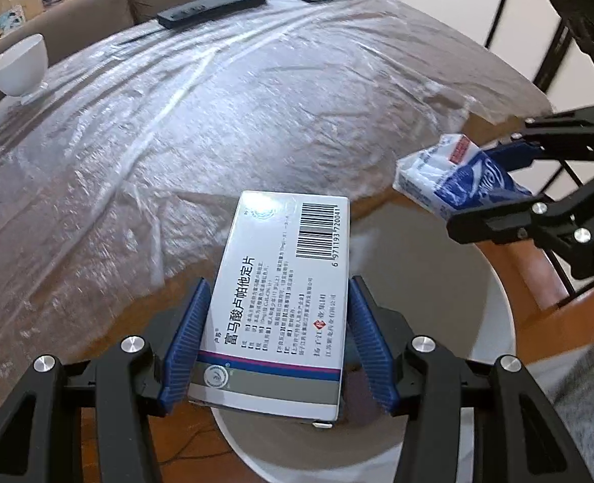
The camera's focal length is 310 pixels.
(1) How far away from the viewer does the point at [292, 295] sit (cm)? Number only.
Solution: 10.7
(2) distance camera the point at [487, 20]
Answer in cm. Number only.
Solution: 73.9
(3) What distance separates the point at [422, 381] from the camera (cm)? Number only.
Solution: 6.9
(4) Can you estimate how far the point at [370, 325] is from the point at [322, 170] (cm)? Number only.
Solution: 13.5
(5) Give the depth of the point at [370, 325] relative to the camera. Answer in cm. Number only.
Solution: 9.0
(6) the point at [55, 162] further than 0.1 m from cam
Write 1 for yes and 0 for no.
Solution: 1
